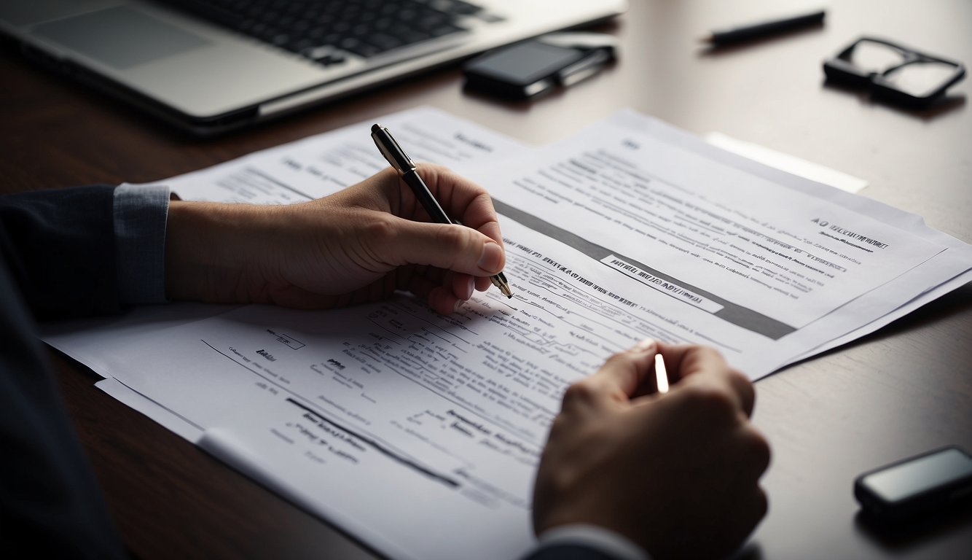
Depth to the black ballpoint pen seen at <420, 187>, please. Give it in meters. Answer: 0.78
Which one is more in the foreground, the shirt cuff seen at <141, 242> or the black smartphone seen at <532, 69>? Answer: shirt cuff
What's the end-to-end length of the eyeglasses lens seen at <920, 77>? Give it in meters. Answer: 0.05
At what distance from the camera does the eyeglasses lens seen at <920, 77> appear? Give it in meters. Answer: 1.02
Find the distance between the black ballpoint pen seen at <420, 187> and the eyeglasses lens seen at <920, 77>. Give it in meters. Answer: 0.45
